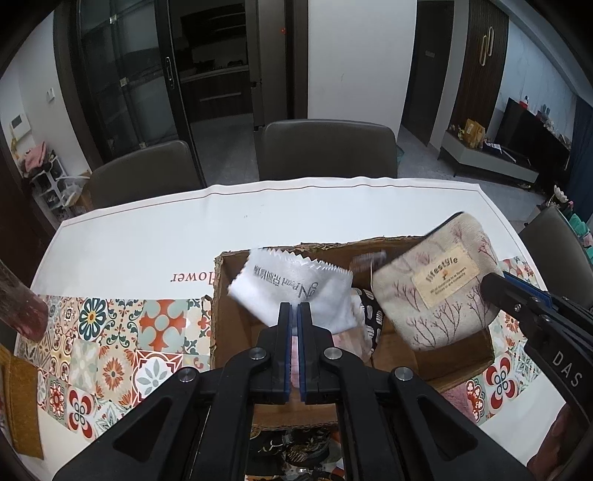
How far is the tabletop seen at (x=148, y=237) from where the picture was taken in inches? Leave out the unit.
16.8
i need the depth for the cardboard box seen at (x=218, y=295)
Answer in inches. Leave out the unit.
7.0
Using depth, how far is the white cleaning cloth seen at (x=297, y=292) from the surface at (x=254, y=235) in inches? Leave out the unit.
12.4
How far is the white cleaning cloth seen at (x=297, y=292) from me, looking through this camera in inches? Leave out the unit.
4.9
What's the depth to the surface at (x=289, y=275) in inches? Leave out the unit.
5.0
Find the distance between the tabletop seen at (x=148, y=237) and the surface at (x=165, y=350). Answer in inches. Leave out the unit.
10.4
